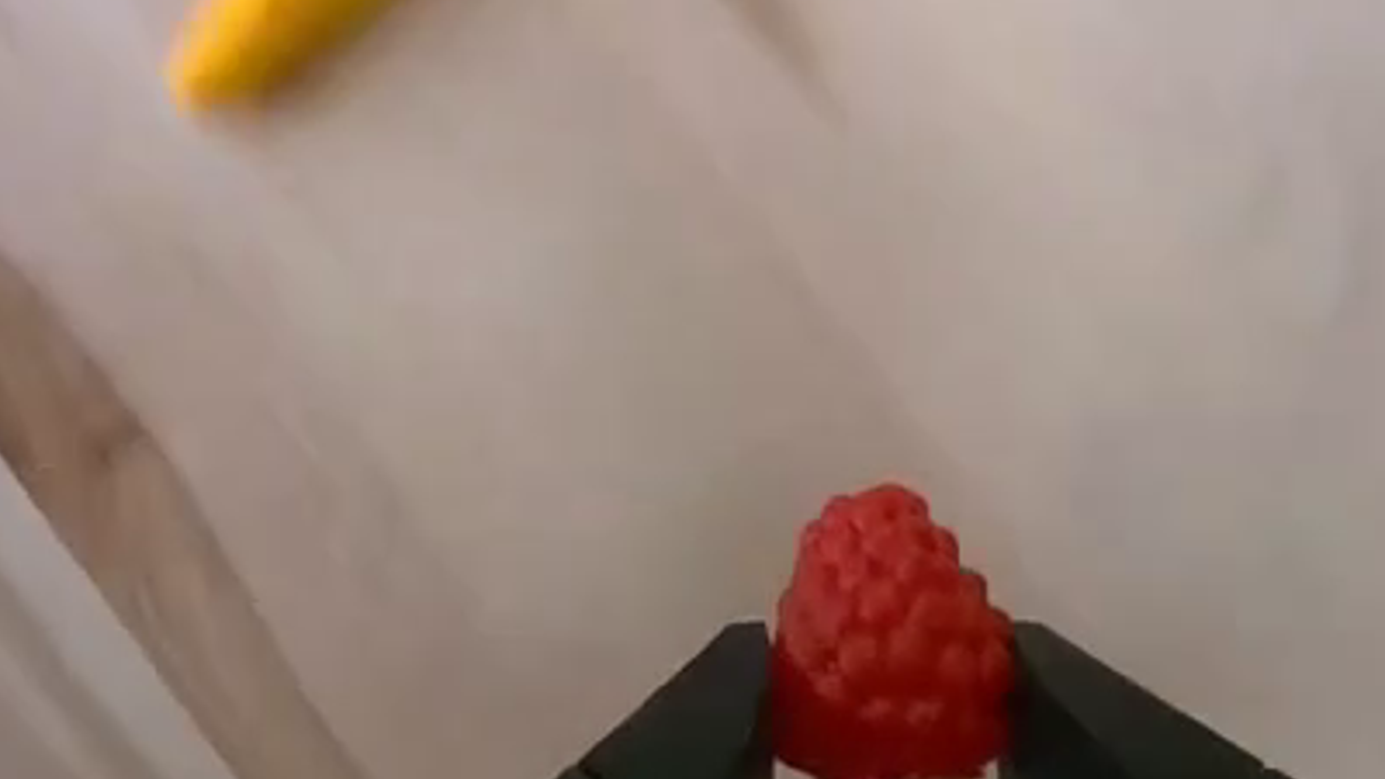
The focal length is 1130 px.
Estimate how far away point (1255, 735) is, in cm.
13.6
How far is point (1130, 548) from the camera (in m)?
0.14
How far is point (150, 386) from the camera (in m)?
0.14
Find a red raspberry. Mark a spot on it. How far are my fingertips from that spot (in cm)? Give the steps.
Where the fingertips would meet: pixel (904, 684), depth ≈ 11.0 cm
Red raspberry: pixel (888, 652), depth ≈ 9.6 cm
Ahead = object depth - fingertip depth = 9.6 - 11.0 = -1.4 cm
Right of the fingertips ≈ -0.3 cm
Down from the fingertips ≈ -0.5 cm
Distance = √(ahead² + right² + down²) = √((-1.4)² + (-0.3)² + (-0.5)²) = 1.5 cm
